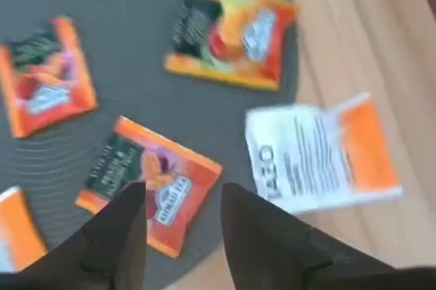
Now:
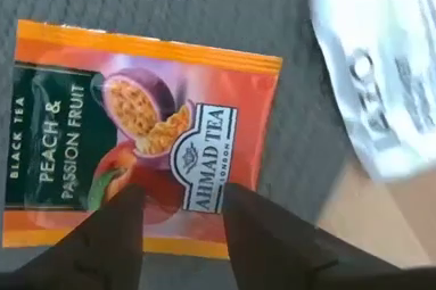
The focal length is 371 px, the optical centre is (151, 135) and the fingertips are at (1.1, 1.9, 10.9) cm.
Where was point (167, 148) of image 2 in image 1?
[157, 188]
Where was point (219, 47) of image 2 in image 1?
[195, 151]
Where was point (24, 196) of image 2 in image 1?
[92, 186]
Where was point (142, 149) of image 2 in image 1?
[148, 185]
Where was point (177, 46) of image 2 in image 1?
[178, 146]
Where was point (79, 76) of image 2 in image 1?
[134, 145]
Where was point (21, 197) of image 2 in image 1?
[91, 186]
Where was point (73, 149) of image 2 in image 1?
[120, 174]
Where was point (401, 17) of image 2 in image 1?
[288, 135]
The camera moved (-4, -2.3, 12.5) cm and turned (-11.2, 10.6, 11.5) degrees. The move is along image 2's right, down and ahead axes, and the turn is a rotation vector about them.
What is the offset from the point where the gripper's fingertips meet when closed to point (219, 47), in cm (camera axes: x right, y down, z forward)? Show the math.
In image 1: (195, 151)
Lens distortion: small
Without the rotation = (195, 151) rotated by (11.2, -10.6, -11.5) degrees = (121, 76)
Parallax in x = 121 - 219 = -98 px
Pixels from centre = 121 - 151 = -30 px
Depth = (focal length * move right - pixels from centre * move ahead) / parallax = (371 * (-4) - (-30) * 12.5) / (-98) = (-1484 - (-375)) / (-98) = -1109 / (-98) = 11.3 cm
Right of the camera = (x - centre x) * depth / focal length = (219 - 151) * 11.3 / 371 = 2.1 cm
Down from the camera = (y - centre y) * depth / focal length = (47 - 135) * 11.3 / 371 = -2.7 cm
Offset = (right, down, depth) - fingertips = (2.1, -2.7, 11.3) - (1.1, 1.9, 10.9) = (1.0, -4.6, 0.4) cm
Would closing now pinch that exact spot? no
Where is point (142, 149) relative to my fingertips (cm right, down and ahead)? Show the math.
In image 1: (148, 185)
Lens distortion: small
Without the rotation = (148, 185) rotated by (11.2, -10.6, -11.5) degrees = (82, 119)
Parallax in x = 82 - 142 = -60 px
Pixels from centre = 82 - 151 = -69 px
Depth = (focal length * move right - pixels from centre * move ahead) / parallax = (371 * (-4) - (-69) * 12.5) / (-60) = (-1484 - (-862.5)) / (-60) = -621.5 / (-60) = 10.4 cm
Right of the camera = (x - centre x) * depth / focal length = (142 - 151) * 10.4 / 371 = -0.3 cm
Down from the camera = (y - centre y) * depth / focal length = (149 - 135) * 10.4 / 371 = 0.4 cm
Offset = (right, down, depth) - fingertips = (-0.3, 0.4, 10.4) - (1.1, 1.9, 10.9) = (-1.4, -1.5, -0.5) cm
Would closing now pinch that exact spot? maybe
